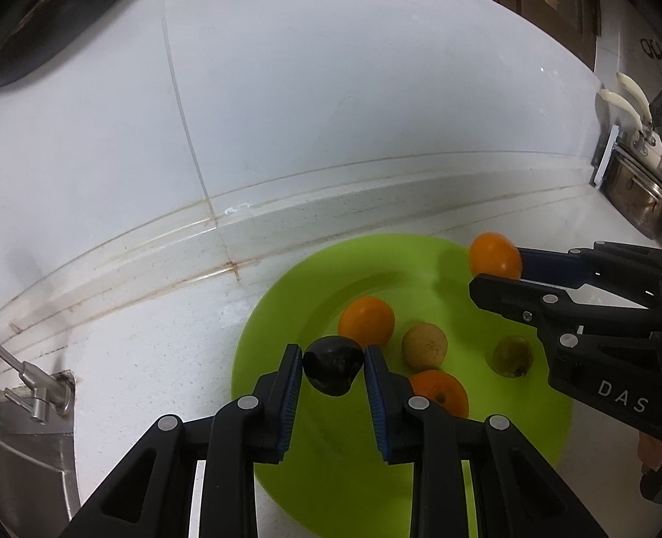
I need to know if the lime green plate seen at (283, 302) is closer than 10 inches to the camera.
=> yes
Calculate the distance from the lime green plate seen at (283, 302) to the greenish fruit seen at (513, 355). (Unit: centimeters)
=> about 14.9 centimeters
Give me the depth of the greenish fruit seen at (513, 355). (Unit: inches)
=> about 5.0 inches
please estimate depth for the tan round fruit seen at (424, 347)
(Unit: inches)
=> about 5.5 inches
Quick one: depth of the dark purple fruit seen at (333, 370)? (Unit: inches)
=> about 4.4 inches
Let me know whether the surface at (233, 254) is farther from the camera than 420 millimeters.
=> no
